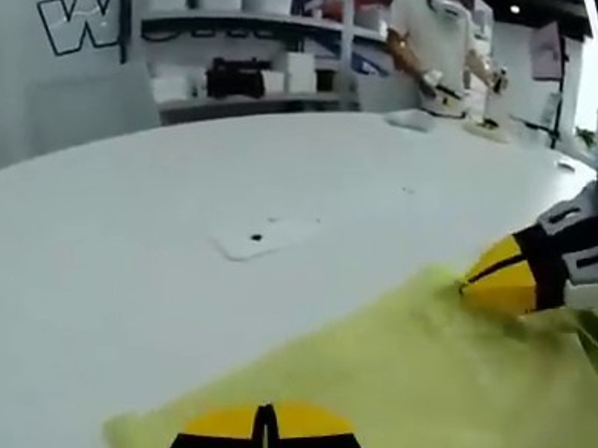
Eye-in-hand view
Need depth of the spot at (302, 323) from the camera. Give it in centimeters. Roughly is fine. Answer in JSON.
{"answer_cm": 19}

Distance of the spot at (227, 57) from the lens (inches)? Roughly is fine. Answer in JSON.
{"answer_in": 91}

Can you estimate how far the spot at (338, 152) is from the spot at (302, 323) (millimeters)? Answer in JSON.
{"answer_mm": 404}

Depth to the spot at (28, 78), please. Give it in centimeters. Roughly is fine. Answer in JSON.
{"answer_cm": 143}

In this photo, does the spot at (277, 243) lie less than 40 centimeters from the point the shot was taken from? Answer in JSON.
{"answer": true}

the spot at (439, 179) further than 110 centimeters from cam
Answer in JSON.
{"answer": false}

